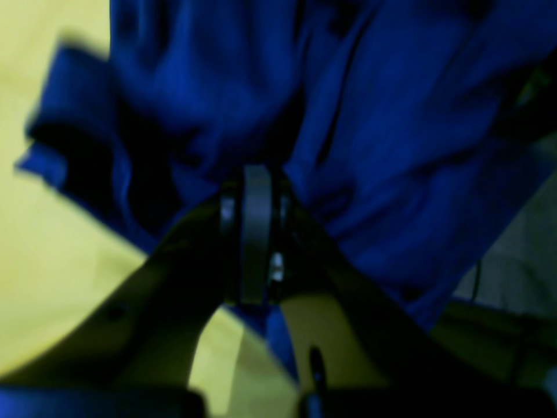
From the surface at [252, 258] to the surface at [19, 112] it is 7.5 in.
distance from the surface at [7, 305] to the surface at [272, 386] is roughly 6.1 in
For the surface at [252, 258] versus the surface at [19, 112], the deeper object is the surface at [19, 112].
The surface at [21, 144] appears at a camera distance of 7.1 in.
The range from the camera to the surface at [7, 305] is 6.5 in.
